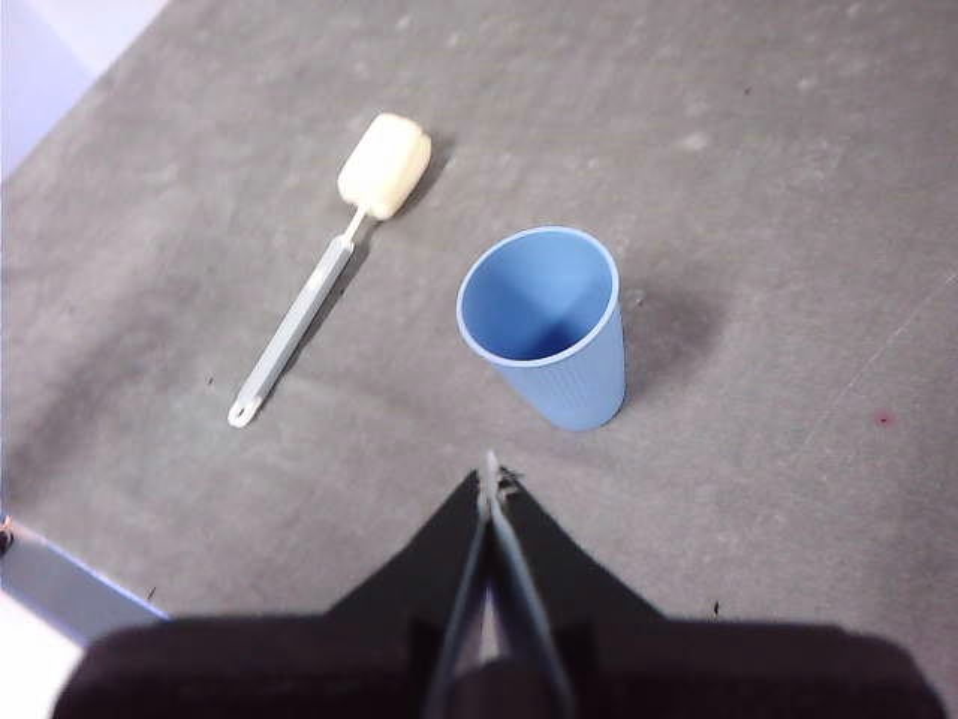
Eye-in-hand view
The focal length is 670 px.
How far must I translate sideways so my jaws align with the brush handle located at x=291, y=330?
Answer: Left by 15 cm.
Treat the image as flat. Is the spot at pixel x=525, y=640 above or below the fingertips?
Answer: Below.
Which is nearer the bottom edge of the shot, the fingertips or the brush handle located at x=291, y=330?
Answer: The fingertips.
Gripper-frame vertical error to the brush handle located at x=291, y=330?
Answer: Down by 9 cm.
